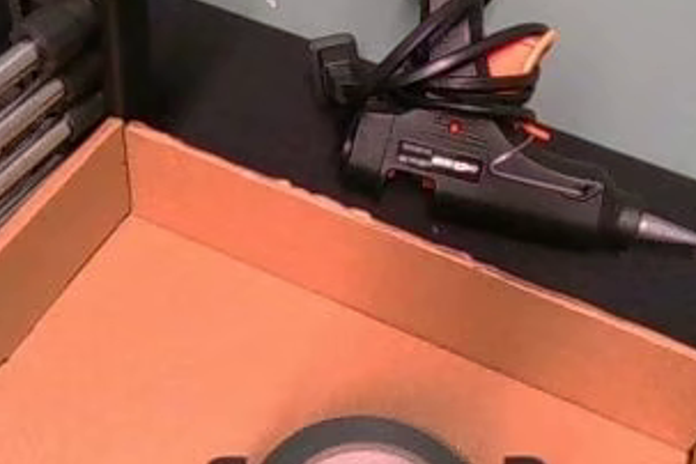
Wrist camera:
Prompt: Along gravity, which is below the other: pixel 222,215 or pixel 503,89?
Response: Pixel 222,215.

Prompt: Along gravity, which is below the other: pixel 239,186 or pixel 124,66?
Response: Pixel 239,186.

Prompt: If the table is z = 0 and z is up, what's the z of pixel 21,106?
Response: 6.6 cm.

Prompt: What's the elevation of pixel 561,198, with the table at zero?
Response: 2.3 cm.

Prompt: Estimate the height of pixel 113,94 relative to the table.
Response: 5.1 cm.

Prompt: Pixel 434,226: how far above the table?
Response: 0.0 cm.

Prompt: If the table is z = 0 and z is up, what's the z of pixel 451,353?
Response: 0.0 cm.

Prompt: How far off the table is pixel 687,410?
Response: 1.8 cm.

